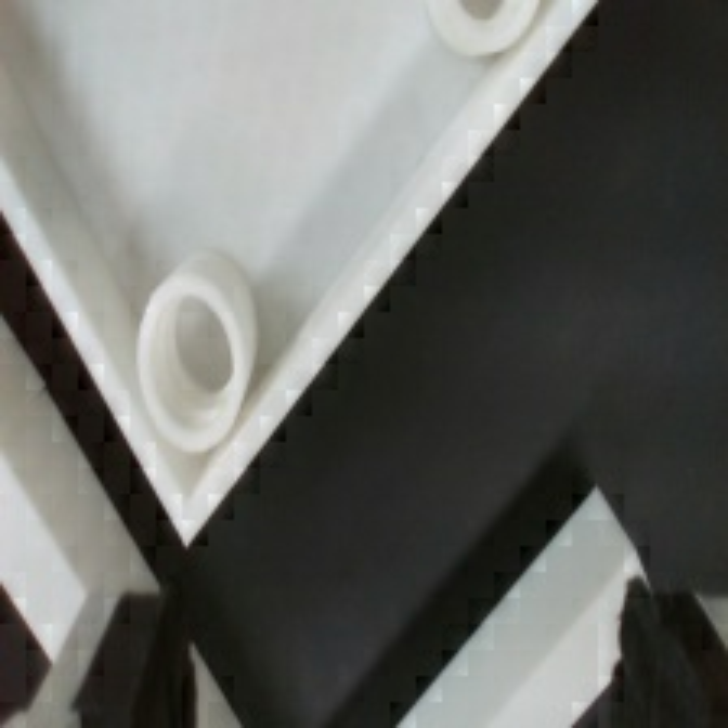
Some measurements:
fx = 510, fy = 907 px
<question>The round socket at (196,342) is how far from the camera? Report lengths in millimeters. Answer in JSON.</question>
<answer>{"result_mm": 188}</answer>
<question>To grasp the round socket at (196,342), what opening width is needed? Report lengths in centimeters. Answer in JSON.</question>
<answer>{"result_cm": 3.6}</answer>
